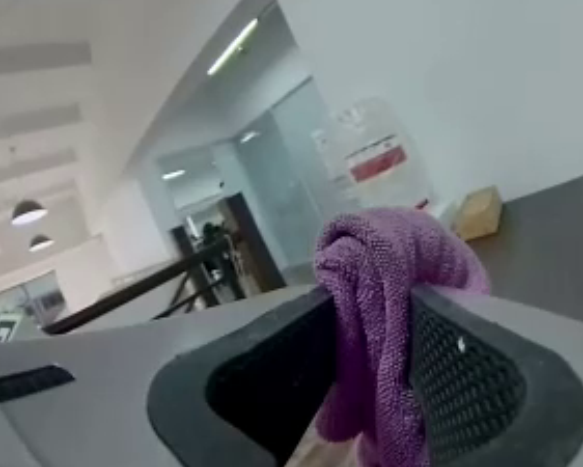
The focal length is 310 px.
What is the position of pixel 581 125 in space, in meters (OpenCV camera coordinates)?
(0.890, -0.274, 0.665)

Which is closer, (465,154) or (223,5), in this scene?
(465,154)

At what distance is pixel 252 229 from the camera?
2401 mm

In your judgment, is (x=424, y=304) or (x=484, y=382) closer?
(x=484, y=382)

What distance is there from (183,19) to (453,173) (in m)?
1.971

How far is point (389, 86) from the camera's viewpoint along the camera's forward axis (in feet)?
3.545

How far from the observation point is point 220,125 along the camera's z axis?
15.732 feet

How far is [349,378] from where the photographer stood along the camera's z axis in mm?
113

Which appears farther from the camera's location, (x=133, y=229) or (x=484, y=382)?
(x=133, y=229)

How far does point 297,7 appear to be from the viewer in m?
1.212

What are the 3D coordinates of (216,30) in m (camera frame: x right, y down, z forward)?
(-0.499, -1.149, 1.599)

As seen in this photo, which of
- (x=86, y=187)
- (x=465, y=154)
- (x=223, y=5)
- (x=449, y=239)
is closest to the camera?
(x=449, y=239)

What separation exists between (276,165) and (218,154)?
1.088 m

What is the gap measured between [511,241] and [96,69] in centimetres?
462.2

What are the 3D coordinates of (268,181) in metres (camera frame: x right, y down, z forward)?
(-0.367, -0.787, 4.915)

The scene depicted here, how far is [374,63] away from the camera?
1077 mm

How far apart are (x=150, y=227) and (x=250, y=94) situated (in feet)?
7.457

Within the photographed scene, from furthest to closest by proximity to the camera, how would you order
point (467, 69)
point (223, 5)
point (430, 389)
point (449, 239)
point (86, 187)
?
1. point (86, 187)
2. point (223, 5)
3. point (467, 69)
4. point (449, 239)
5. point (430, 389)

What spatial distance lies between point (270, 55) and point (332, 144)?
311.4 centimetres

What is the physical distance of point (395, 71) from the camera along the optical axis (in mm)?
1032

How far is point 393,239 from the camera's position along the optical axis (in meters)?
0.106

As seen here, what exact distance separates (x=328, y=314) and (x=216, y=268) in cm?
223.7

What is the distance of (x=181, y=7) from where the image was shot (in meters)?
1.760
